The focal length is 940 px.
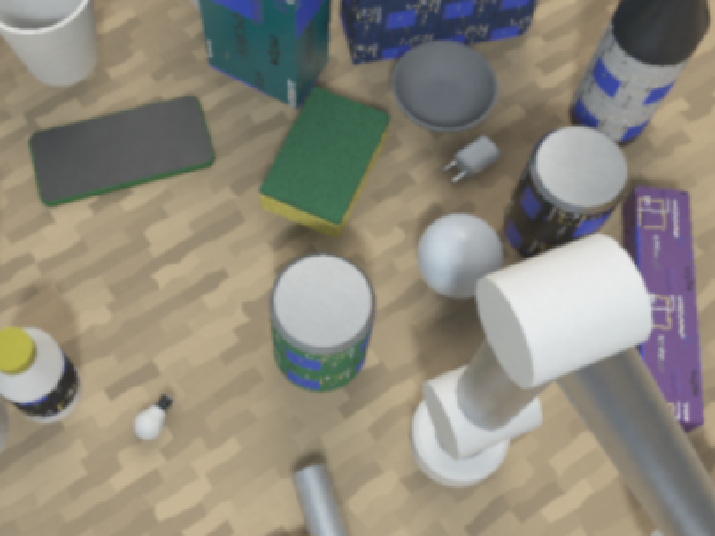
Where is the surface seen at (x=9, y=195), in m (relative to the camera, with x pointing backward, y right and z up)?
(-0.783, -0.293, 0.061)

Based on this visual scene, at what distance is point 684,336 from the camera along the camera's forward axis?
0.727 meters

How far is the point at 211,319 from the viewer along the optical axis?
75.3cm

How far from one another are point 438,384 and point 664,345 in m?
0.215

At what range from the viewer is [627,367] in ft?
1.463

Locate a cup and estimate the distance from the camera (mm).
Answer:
(39, 2), 812 mm

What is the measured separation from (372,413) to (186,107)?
30.9cm

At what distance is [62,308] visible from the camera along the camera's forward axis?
74.9cm

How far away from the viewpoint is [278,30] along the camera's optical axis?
731mm

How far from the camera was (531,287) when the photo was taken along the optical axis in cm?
41.1

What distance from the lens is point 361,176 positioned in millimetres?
770

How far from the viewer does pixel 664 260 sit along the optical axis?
0.750 metres

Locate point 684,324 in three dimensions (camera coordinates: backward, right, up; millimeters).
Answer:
(-731, 248, -43)

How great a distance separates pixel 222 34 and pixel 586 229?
336 mm
